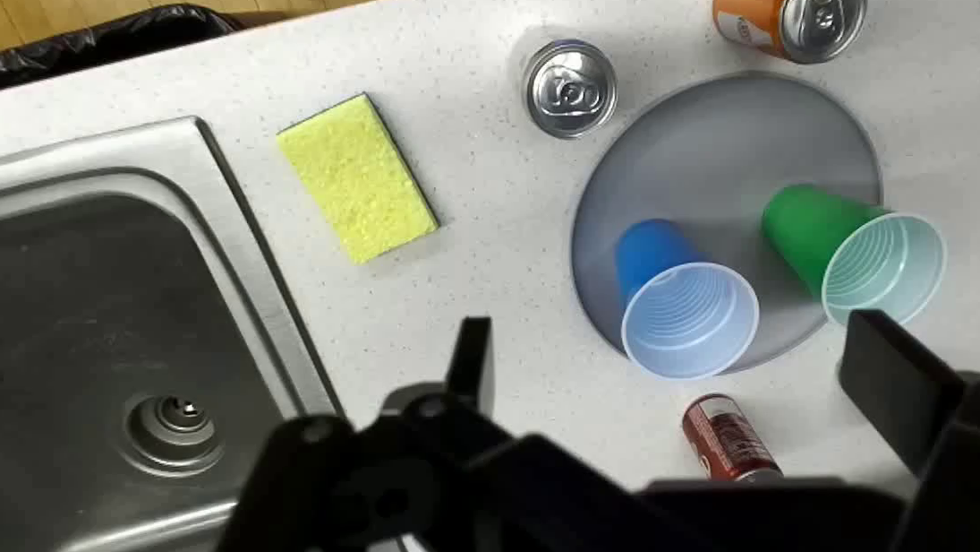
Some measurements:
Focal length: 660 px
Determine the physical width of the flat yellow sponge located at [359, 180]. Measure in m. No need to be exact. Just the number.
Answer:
0.07
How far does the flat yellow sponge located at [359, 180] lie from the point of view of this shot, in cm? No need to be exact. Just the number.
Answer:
47
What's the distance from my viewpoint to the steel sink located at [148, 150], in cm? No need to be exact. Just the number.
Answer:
46
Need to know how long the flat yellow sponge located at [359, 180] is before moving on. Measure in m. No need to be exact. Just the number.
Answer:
0.11
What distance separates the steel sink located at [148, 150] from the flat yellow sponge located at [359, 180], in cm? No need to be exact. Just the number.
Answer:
14
